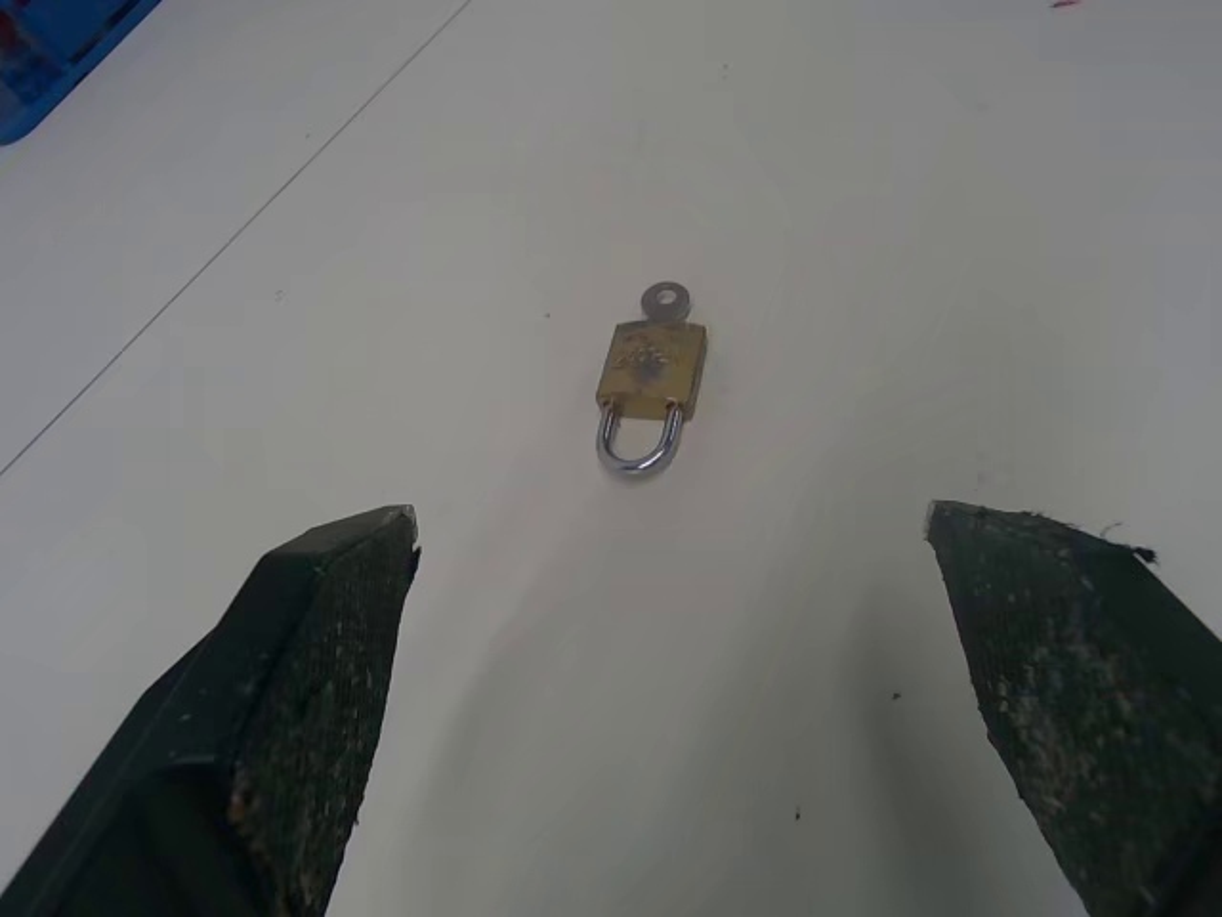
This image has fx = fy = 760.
the brass padlock seen at [655, 362] aperture needed: 23 mm
the brass padlock seen at [655, 362] camera depth: 176 mm
